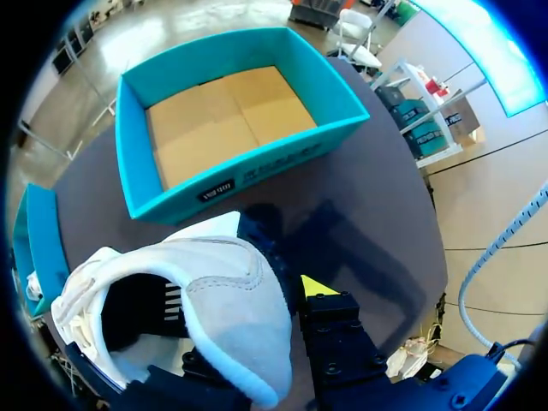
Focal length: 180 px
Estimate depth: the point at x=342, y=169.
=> It's 38.5cm away.
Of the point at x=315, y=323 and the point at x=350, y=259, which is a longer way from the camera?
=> It would be the point at x=350, y=259.
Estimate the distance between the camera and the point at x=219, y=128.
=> The camera is 32.0cm from the point at x=219, y=128.
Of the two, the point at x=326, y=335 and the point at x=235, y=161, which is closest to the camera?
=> Closer: the point at x=326, y=335
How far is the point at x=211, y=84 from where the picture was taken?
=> The camera is 32.6cm from the point at x=211, y=84.
